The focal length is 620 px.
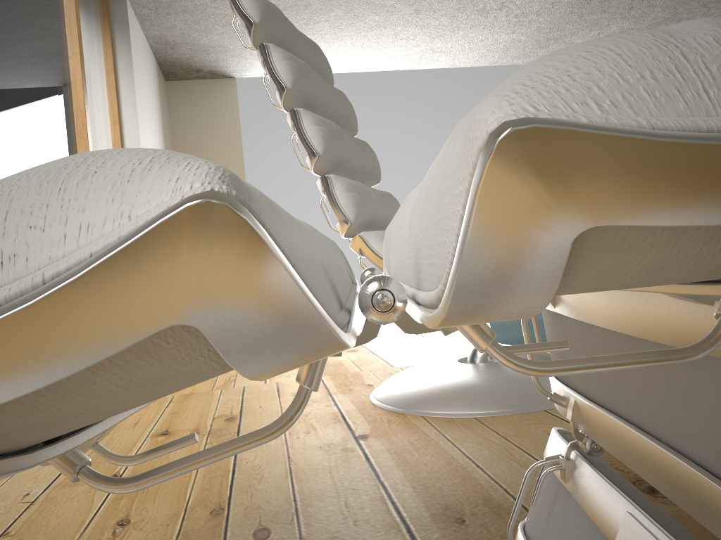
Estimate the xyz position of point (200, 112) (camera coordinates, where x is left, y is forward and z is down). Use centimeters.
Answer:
(173, 673, -150)

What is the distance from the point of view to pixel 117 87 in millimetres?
4568

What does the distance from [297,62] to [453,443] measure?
862 millimetres

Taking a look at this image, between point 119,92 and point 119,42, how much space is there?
1.21 feet

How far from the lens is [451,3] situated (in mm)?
5344

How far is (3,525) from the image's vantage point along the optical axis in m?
0.91

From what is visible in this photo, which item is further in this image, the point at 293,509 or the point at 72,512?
the point at 72,512

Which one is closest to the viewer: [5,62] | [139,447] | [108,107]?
[139,447]

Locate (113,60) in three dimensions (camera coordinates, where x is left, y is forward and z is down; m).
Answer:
(1.80, 4.56, -1.40)

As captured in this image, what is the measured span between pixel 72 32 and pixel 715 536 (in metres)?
3.83

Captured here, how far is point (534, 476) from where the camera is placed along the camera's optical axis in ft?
2.92

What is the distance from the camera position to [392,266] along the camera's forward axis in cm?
48

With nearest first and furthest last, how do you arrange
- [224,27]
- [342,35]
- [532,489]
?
[532,489], [224,27], [342,35]

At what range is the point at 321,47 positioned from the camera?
20.1ft

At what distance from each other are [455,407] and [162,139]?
5.25 m

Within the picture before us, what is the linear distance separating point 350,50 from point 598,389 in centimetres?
620

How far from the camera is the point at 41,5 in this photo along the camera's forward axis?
2.99 m

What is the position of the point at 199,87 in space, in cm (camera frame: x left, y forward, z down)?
(174, 673, -177)

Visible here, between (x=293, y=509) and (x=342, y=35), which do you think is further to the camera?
(x=342, y=35)

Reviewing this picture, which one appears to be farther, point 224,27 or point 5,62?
point 224,27

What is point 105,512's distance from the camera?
0.92m

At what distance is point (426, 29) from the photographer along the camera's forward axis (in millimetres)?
5922

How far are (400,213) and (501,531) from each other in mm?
469
